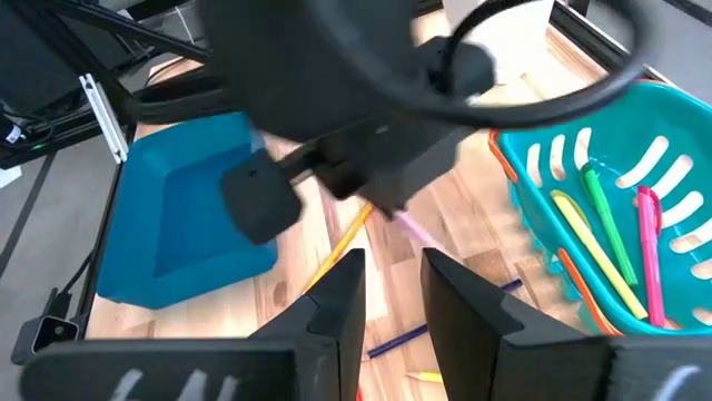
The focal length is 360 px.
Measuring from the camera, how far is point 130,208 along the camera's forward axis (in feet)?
1.52

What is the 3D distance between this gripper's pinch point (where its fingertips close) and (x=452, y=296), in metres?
0.03

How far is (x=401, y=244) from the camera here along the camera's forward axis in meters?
0.40

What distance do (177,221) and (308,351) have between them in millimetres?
537

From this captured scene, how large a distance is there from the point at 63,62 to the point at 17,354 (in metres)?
0.45

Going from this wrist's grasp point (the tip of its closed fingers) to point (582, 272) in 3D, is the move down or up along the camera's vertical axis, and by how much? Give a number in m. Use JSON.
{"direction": "down", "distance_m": 0.031}

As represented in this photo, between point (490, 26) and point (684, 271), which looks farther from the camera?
point (490, 26)

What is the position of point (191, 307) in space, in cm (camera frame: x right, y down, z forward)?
(-19.9, 12.5, 41.9)

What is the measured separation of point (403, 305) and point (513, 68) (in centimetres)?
35.3

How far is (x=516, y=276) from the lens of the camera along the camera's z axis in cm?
35.2

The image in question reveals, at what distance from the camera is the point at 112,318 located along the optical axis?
435 mm

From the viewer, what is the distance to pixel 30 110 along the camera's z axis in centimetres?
254.3

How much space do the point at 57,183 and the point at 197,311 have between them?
2.41 meters

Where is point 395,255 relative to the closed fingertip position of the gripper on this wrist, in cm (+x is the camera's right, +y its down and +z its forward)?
(2.6, 4.2, 28.7)

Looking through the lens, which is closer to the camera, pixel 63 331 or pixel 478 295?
pixel 478 295

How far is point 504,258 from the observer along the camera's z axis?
0.36 meters

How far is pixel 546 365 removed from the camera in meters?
0.05

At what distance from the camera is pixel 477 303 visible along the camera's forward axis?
0.07m

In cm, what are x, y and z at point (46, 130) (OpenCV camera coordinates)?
(-63.4, -14.0, 71.4)

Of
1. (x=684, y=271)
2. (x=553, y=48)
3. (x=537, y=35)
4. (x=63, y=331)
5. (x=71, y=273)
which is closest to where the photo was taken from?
(x=684, y=271)

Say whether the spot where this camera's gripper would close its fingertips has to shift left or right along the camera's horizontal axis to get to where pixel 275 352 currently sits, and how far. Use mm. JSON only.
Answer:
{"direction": "left", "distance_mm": 19}

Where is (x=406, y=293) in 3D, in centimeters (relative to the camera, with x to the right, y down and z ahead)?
(4.5, 9.5, 36.8)

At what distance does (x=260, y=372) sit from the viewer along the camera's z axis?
35 millimetres

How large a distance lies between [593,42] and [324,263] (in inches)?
18.62

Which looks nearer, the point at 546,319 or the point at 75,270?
the point at 546,319

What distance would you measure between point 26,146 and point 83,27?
0.953 feet

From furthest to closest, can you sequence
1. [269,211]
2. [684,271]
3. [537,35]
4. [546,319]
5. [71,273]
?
[71,273], [537,35], [684,271], [269,211], [546,319]
